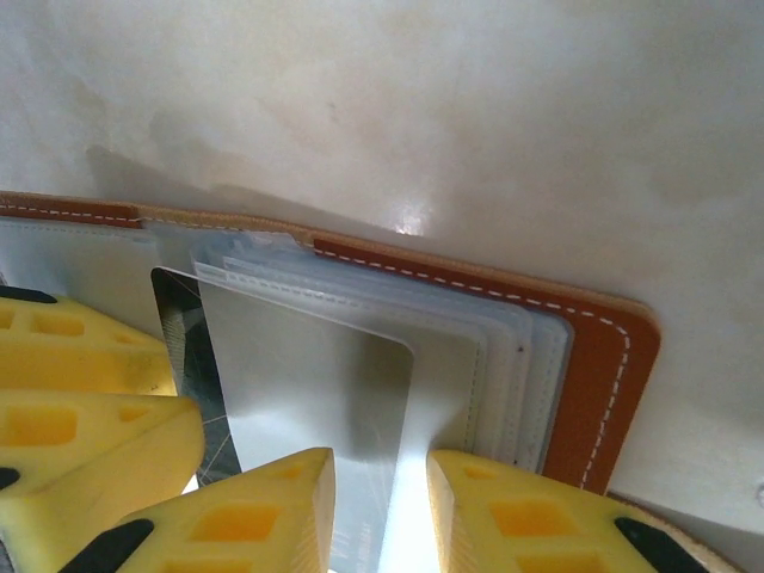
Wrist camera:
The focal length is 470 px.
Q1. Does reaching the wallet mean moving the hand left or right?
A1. left

